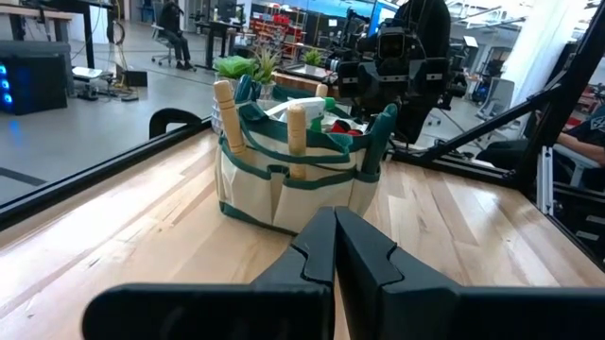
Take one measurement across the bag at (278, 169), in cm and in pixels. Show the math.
Real size ≈ 19.2 cm
Opposite edges: (216, 153), (373, 195)
Size in the image = √((373 − 216)² + (195 − 153)²) = 163 px
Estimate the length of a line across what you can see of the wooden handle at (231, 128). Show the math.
Real size ≈ 8.2 cm
Opposite edges: (220, 81), (239, 157)
Size in the image = √((239 − 220)² + (157 − 81)²) = 78 px
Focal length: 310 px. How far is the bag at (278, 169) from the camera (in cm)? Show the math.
Distance from the camera = focal length × real size / size in the image = 310 × 19.2 / 163 = 36.5 cm
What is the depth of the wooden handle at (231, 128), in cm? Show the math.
Distance from the camera = focal length × real size / size in the image = 310 × 8.2 / 78 = 32.6 cm
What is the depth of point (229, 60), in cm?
62.7
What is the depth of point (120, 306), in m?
0.035
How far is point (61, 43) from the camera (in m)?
3.057
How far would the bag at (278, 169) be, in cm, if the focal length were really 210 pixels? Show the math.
Distance from the camera = focal length × real size / size in the image = 210 × 19.2 / 163 = 24.7 cm
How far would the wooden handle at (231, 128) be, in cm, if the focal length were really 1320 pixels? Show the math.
Distance from the camera = focal length × real size / size in the image = 1320 × 8.2 / 78 = 138.8 cm
